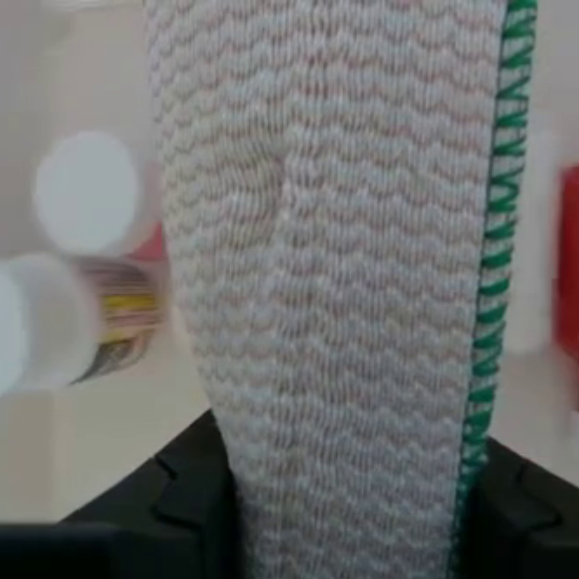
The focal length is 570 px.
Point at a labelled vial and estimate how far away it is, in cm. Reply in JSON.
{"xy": [30, 326], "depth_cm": 19.4}
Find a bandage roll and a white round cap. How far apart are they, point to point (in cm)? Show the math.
Bandage roll: at (343, 298), depth ≈ 6.6 cm
White round cap: at (89, 188), depth ≈ 18.3 cm
Difference across the image ≈ 7.5 cm
Depth difference = 18.3 - 6.6 = 11.7 cm
Total distance = √(difference across the image² + depth difference²) = √(7.5² + 11.7²) = 13.9 cm
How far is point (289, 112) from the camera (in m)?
0.066
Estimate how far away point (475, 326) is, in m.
0.067
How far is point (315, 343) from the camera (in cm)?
6.7
